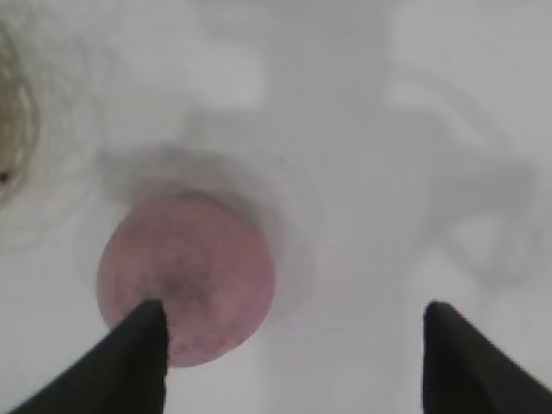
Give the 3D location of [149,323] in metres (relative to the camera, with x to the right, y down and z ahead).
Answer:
(-0.022, 0.020, 0.110)

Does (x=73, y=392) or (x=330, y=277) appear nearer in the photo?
(x=73, y=392)

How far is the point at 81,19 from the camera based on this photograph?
247 millimetres

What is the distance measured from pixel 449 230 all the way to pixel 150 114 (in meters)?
0.132

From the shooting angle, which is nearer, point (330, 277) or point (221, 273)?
point (221, 273)

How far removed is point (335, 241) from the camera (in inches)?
10.47

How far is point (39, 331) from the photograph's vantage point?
11.03 inches

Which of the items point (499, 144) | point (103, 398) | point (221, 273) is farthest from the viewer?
point (499, 144)

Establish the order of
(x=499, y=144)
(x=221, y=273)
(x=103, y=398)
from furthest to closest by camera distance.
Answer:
(x=499, y=144) > (x=221, y=273) > (x=103, y=398)

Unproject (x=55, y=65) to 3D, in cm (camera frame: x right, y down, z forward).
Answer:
(-8.7, -5.6, 25.2)

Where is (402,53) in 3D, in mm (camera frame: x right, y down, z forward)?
(50, -61, 247)

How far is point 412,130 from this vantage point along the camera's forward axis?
254mm

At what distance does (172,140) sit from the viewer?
25.7cm

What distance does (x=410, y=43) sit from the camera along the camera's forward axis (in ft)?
0.806

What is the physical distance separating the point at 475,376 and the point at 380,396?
201mm

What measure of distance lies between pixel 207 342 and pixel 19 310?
0.106m

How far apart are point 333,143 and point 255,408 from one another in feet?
0.409

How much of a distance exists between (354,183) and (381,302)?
54 mm

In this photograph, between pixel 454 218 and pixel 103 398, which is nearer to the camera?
pixel 103 398

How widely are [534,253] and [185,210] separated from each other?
14.7 cm

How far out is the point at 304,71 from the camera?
0.818 ft

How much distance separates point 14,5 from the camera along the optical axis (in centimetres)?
24.7

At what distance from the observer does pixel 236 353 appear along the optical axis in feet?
0.921
